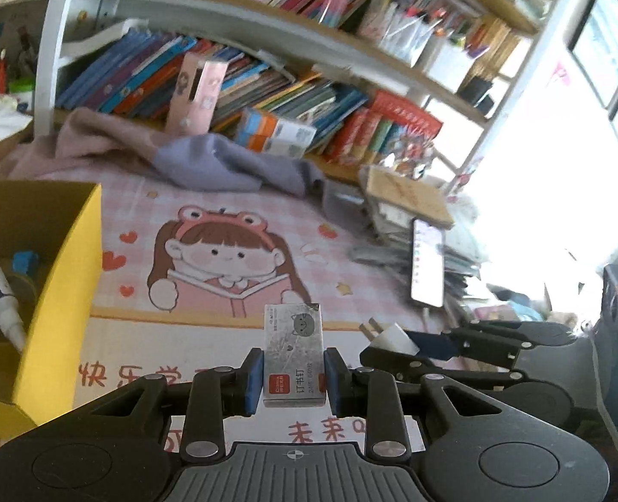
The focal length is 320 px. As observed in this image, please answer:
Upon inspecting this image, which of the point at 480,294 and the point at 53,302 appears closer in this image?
the point at 53,302

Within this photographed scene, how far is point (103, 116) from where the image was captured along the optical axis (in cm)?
42.9

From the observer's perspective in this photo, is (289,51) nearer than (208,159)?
No

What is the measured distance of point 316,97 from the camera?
2.066ft

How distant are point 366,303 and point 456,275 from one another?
250 mm

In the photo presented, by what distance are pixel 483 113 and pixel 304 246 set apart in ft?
1.819

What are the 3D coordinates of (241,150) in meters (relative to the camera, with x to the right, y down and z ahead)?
(-0.118, -0.178, 0.535)

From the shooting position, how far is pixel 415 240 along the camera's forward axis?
535 mm

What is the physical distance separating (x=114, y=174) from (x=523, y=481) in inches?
22.82

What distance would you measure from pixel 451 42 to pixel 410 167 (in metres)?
0.321

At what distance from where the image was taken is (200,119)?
1.726ft

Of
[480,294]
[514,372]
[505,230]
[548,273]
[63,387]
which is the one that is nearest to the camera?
[514,372]

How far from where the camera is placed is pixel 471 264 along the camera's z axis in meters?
0.628

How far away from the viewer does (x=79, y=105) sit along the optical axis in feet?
1.599

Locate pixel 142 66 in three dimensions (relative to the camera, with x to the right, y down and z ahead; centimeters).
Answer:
(-31.7, -37.0, 48.6)

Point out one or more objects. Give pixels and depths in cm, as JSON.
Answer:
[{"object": "cartoon mat", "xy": [227, 257], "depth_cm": 42.0}, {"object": "staple box", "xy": [294, 355], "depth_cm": 13.4}]

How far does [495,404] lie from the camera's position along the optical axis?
0.227ft

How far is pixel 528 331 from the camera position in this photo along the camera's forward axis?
0.595ft
